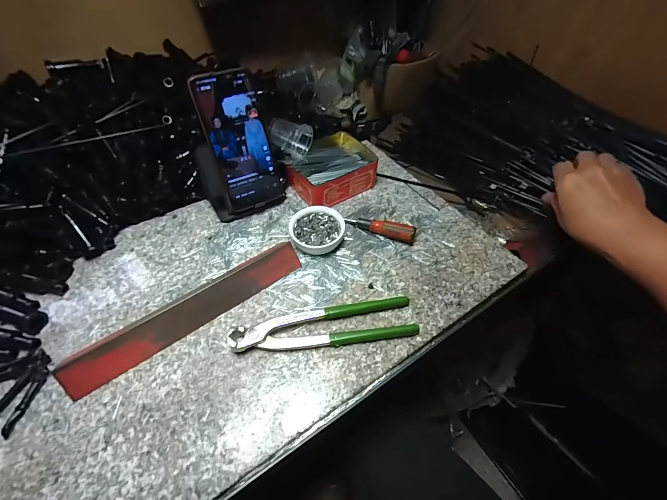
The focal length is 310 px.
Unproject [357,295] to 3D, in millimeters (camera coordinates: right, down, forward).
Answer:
(29, 55, 378)

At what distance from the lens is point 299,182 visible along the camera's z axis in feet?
1.52

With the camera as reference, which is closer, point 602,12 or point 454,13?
point 602,12

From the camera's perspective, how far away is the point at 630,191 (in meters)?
0.32

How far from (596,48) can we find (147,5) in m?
0.73

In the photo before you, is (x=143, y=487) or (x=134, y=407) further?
(x=134, y=407)

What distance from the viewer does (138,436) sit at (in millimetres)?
281

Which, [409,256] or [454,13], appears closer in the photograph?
[409,256]

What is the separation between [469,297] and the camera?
0.38 meters

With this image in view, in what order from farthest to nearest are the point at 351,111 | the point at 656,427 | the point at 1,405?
the point at 656,427 > the point at 351,111 > the point at 1,405

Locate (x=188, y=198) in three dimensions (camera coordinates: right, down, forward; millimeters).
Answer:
(-218, -77, 468)

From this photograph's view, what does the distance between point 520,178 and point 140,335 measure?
544 millimetres

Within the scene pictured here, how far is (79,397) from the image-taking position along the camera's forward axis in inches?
11.85

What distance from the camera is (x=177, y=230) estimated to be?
17.32 inches

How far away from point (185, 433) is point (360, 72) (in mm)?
646

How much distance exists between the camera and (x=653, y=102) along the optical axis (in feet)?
1.59

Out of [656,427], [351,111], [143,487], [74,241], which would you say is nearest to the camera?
[143,487]

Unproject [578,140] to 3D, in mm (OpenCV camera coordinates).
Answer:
(362, -161, 462)

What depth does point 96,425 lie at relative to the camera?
286 millimetres

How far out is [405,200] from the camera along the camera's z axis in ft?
1.60

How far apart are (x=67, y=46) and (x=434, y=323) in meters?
0.65

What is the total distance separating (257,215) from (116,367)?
0.25 m

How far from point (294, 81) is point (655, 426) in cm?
121.5
